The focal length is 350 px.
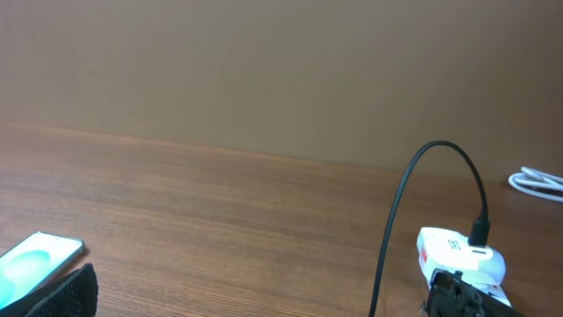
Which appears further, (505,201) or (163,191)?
(505,201)

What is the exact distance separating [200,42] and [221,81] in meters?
0.07

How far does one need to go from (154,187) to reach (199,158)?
0.12 meters

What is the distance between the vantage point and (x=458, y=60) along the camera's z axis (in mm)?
540

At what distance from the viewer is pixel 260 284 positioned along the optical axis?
0.34m

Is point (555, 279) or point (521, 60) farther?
point (521, 60)

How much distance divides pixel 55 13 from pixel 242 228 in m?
0.52

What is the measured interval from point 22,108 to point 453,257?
0.81 meters

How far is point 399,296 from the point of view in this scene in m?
0.35

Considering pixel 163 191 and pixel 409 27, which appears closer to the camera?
pixel 163 191

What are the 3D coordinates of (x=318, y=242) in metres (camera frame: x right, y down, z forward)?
(0.044, 0.101, 0.415)

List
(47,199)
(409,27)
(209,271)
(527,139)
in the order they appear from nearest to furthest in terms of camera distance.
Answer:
(209,271) < (47,199) < (409,27) < (527,139)

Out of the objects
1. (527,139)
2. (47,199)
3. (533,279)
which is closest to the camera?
(533,279)

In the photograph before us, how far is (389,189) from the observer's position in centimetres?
55.4

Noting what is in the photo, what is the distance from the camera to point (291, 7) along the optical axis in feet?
1.77

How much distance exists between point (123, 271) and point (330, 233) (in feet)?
0.79

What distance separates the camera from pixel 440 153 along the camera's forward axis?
1.979 feet

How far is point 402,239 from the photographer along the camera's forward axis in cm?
43.4

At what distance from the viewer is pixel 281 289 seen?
0.34m

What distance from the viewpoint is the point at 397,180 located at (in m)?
0.58

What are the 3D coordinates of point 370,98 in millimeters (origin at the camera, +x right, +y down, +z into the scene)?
(147, -100, 581)

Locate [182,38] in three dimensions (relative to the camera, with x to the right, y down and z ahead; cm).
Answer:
(-17.0, -20.5, 58.2)

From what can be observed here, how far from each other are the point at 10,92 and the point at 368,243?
2.456 feet
